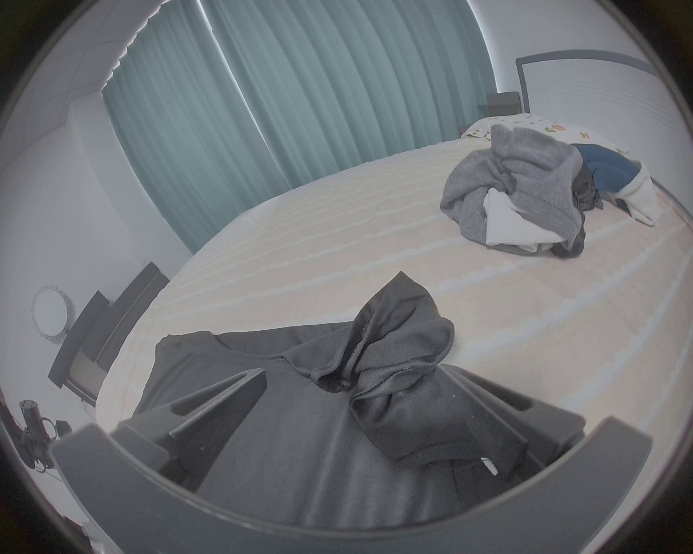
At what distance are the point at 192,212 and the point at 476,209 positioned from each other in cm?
230.8

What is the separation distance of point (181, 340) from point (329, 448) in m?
0.35

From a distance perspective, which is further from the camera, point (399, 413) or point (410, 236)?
point (410, 236)

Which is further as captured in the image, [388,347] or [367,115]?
[367,115]

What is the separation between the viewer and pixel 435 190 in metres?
0.38

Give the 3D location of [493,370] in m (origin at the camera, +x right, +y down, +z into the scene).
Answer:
(0.118, 0.075, 0.116)

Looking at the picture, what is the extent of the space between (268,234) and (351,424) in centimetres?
56.7

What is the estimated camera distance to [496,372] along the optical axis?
0.372 feet

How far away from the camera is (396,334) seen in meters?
0.15

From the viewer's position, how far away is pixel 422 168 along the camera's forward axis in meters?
0.53

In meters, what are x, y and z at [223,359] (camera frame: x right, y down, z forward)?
(-0.172, 0.115, 0.219)

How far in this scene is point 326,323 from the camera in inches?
8.47

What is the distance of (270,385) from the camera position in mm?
170

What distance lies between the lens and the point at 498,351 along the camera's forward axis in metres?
0.12

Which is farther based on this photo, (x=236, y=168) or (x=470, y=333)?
(x=236, y=168)

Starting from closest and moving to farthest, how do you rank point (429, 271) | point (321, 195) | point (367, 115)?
point (429, 271) → point (321, 195) → point (367, 115)

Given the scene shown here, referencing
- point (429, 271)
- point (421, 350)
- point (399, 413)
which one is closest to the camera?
point (399, 413)

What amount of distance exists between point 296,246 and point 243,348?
9.71 inches

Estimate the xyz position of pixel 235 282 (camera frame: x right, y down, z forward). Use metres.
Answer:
(-0.252, 0.014, 0.388)

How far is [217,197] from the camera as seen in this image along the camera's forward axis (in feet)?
4.71

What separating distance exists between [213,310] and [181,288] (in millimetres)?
413

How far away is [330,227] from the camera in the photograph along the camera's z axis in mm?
413

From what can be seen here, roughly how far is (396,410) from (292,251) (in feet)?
1.15
